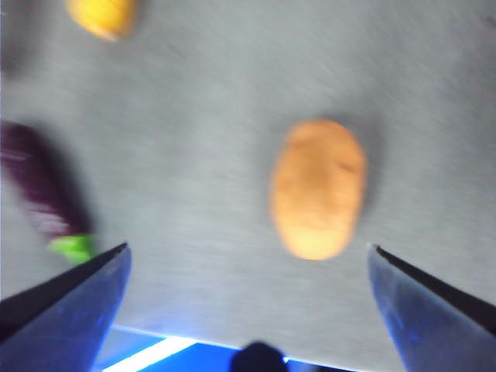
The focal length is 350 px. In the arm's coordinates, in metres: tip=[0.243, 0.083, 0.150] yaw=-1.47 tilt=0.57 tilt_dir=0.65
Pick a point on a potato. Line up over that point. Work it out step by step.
Potato: pixel (318, 188)
Where the gripper would land: (299, 241)
Offset right in the image ~ 0.013 m
Offset up in the image ~ 0.033 m
Image right, in the arm's axes = (cos(yaw), sin(yaw)) = (cos(-1.47), sin(-1.47)) = (0.101, -0.995)
Image up, in the arm's axes = (-sin(yaw), cos(yaw)) = (0.995, 0.101)
Move = offset right * image right + offset up * image up = 0.013 * (0.101, -0.995) + 0.033 * (0.995, 0.101) = (0.034, -0.010) m
Target = tip + move = (0.243, 0.083) + (0.034, -0.010) = (0.277, 0.073) m
Distance to move = sqrt(0.034**2 + (-0.010)**2) = 0.035 m
Already lined up (within 0.02 m)? 0.035 >= 0.02, so no
